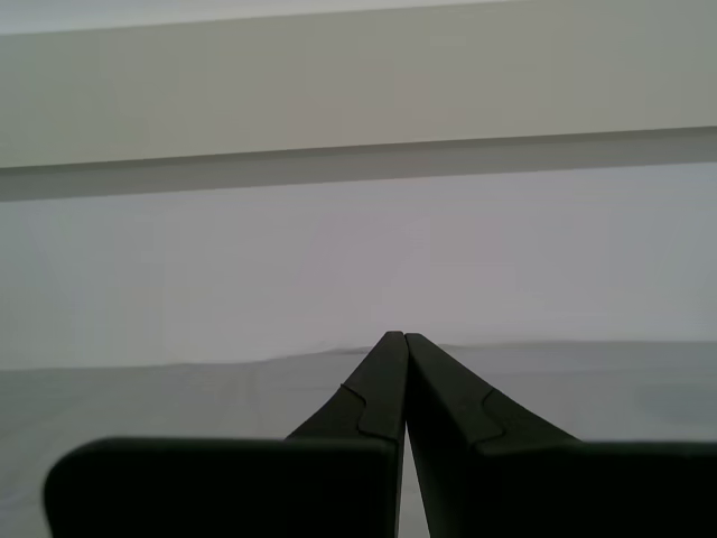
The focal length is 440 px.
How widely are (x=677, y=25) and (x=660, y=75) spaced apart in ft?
0.129

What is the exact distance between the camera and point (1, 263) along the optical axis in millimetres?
525

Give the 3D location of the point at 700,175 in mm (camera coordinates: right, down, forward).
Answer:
(360, -103, 462)

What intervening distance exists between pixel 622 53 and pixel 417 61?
182mm

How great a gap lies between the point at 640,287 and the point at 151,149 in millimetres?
564

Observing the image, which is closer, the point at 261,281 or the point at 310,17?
the point at 310,17

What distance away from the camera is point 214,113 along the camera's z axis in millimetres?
412

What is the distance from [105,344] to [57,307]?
74mm

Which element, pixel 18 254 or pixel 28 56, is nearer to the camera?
pixel 28 56

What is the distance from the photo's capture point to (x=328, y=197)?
0.484 m

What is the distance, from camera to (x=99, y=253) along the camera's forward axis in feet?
1.695

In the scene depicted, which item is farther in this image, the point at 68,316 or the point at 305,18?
the point at 68,316

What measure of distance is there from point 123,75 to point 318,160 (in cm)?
19.6

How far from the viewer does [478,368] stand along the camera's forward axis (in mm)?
521

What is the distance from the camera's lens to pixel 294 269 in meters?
0.517

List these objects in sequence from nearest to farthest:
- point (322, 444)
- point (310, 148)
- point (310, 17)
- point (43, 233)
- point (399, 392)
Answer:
point (322, 444) → point (399, 392) → point (310, 17) → point (310, 148) → point (43, 233)

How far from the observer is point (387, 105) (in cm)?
40.7

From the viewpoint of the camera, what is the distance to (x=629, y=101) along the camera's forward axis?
0.401m

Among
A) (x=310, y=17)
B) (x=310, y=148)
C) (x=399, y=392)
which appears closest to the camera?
(x=399, y=392)

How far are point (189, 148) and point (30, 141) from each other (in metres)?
0.159

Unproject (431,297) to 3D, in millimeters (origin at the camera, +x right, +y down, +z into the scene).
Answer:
(80, 32, 523)

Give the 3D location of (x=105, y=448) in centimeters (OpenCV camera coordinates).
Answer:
(-2.1, 1.4, 3.5)

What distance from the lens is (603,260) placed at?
0.500 metres
